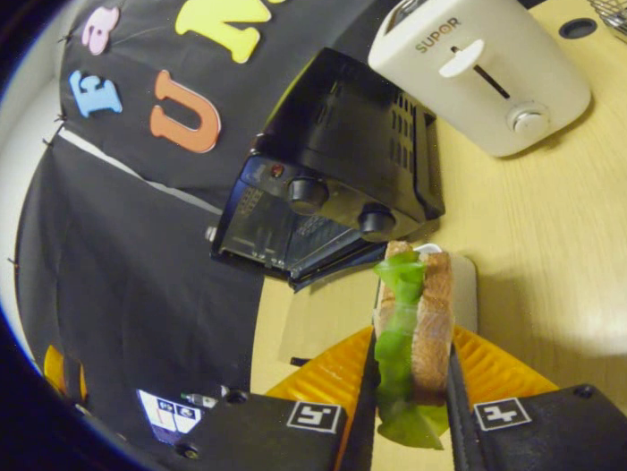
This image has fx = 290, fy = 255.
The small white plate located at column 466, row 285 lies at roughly 17.1 cm from the camera.
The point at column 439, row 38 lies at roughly 11.6 cm from the camera.
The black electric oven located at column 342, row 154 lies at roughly 22.1 cm from the camera.
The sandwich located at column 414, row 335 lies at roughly 10.2 cm from the camera.
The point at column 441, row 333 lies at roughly 9.9 cm from the camera.
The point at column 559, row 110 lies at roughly 12.6 cm from the camera.
